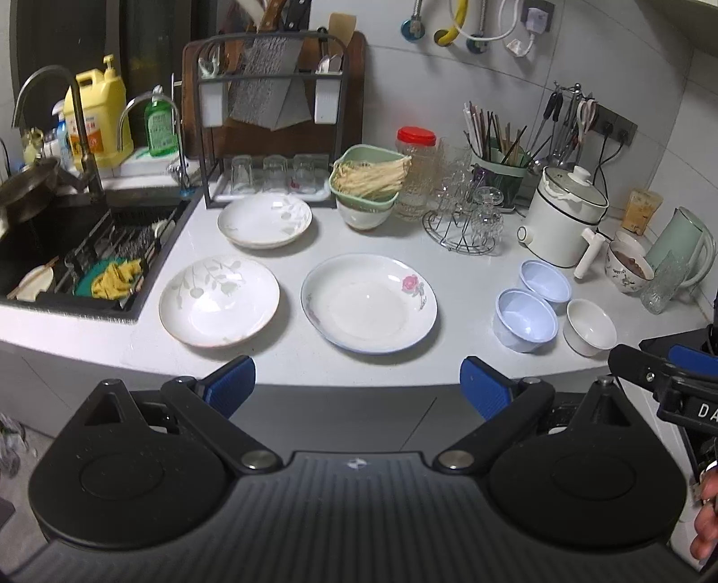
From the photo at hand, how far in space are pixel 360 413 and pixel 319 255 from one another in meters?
0.287

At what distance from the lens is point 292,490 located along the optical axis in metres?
0.050

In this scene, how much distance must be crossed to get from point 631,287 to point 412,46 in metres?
0.772

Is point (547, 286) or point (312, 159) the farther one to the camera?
point (312, 159)

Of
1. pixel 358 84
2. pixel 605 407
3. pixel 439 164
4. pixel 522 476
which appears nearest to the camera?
pixel 522 476

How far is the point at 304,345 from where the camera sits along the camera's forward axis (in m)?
0.461

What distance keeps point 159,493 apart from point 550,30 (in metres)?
1.012

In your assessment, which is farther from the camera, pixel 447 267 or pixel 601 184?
pixel 601 184

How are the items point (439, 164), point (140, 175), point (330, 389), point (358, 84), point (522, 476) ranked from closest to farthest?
point (522, 476), point (330, 389), point (358, 84), point (439, 164), point (140, 175)

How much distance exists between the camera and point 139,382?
0.397m

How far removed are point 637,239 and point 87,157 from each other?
1752mm

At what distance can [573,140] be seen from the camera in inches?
26.83

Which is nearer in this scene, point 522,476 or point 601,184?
point 522,476

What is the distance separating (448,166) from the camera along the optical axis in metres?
0.678

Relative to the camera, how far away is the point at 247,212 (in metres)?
0.666

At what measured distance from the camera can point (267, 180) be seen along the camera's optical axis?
736 mm

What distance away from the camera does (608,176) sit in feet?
2.829

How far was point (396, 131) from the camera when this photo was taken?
77.3 centimetres

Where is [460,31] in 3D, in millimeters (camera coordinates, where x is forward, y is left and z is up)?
(549, -216, 535)

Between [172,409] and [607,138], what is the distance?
3.873ft

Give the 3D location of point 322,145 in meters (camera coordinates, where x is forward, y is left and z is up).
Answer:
(0.714, 0.081, 0.305)

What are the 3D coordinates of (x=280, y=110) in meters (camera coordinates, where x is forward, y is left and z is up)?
(0.585, 0.152, 0.331)

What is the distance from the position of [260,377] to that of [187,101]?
2.037ft
